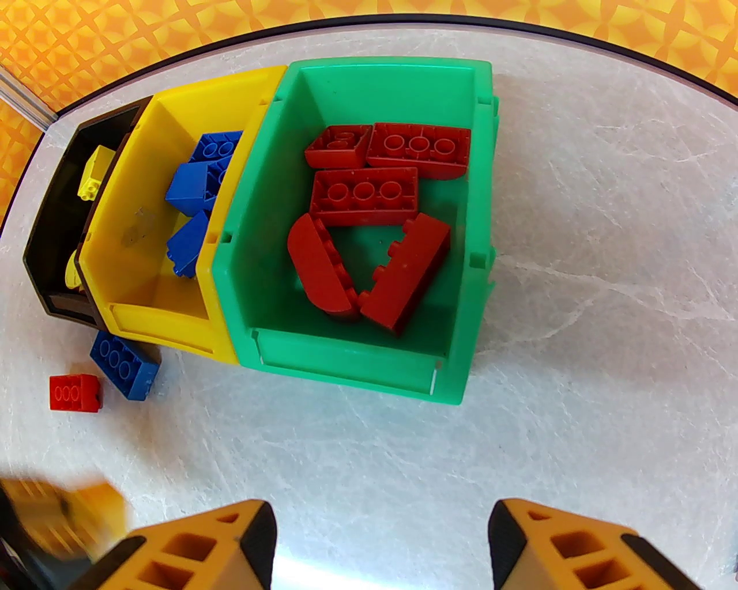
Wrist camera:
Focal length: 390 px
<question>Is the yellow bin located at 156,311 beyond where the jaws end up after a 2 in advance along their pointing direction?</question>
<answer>yep</answer>
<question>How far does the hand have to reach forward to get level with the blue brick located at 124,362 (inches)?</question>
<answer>5.4 in</answer>
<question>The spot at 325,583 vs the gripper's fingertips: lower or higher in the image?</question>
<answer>lower</answer>
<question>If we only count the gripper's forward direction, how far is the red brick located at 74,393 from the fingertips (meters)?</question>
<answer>0.130 m</answer>
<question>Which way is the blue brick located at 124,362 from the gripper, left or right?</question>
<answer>left</answer>
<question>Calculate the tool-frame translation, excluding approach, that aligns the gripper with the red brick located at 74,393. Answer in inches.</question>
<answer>10.0 in to the left, then 3.4 in down</answer>
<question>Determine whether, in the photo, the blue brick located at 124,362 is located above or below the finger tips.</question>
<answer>above</answer>
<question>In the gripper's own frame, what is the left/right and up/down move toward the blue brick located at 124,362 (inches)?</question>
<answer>7.2 in to the left, then 2.1 in down</answer>
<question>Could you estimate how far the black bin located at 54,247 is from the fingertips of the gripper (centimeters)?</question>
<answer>35.3 cm</answer>
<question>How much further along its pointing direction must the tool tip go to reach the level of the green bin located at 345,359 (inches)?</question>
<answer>3.8 in</answer>
